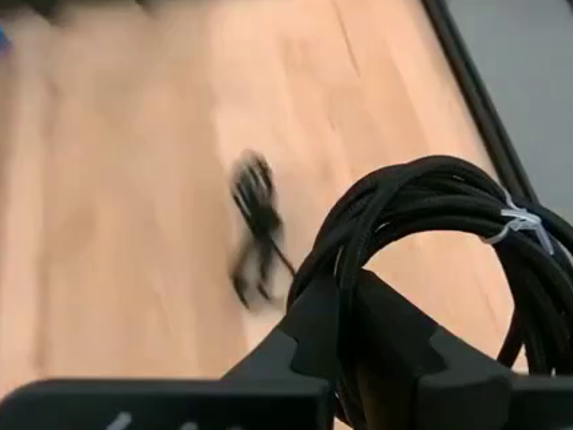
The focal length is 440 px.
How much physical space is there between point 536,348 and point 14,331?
1.470 feet

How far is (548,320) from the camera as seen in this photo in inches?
4.29

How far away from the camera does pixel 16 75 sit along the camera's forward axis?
1.756 ft

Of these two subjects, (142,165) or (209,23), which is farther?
(209,23)

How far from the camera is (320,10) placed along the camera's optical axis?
0.57m

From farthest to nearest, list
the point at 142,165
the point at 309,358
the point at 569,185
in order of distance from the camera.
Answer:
the point at 569,185 → the point at 142,165 → the point at 309,358

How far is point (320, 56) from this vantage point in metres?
0.54

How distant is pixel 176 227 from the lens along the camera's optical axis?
45.1 cm

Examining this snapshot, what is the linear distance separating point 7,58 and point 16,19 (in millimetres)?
68

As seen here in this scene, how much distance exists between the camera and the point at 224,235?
446 mm

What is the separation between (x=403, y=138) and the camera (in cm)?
48.8

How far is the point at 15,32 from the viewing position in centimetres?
56.4

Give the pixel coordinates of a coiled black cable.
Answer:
[469, 261]

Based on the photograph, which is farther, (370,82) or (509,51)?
(509,51)

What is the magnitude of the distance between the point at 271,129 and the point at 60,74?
275 millimetres

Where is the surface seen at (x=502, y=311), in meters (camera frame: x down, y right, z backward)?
(0.092, 0.207, -0.408)

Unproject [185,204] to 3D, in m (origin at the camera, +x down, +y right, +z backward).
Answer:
(-0.011, -0.107, -0.461)

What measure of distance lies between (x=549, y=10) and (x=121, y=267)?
1.99 meters
